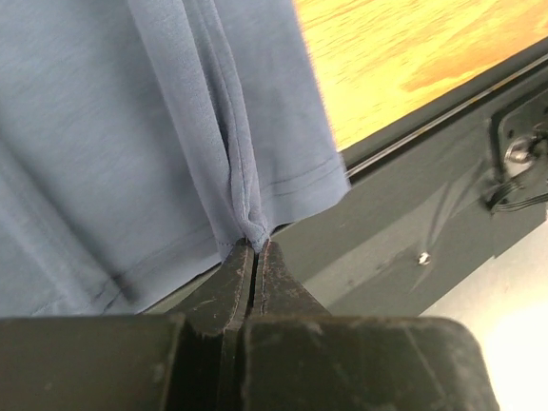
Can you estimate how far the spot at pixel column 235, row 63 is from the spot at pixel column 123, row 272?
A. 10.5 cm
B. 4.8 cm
A
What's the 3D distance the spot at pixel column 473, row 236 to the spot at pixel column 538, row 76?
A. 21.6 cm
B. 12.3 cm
B
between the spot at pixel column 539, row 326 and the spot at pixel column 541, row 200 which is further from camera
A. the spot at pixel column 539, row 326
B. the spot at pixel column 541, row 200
A
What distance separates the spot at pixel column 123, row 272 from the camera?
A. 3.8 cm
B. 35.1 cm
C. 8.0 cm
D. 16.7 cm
D
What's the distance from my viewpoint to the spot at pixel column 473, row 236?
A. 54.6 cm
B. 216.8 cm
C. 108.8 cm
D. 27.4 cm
D
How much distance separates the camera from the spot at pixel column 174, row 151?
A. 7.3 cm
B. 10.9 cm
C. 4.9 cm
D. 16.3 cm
D
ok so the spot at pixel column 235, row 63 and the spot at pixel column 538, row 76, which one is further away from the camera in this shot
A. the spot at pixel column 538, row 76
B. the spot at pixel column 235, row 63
A
